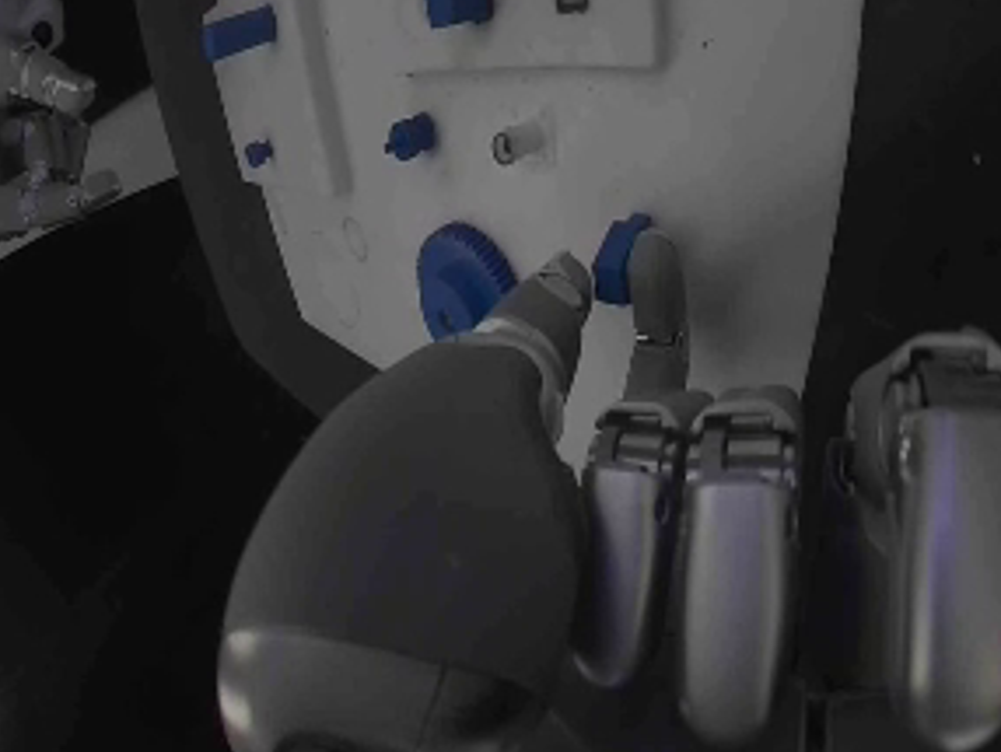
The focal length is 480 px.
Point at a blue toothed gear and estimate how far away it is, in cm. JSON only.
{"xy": [463, 274], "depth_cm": 20.2}
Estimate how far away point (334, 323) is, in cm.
35.6
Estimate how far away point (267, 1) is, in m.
0.201
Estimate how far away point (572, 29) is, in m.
0.126
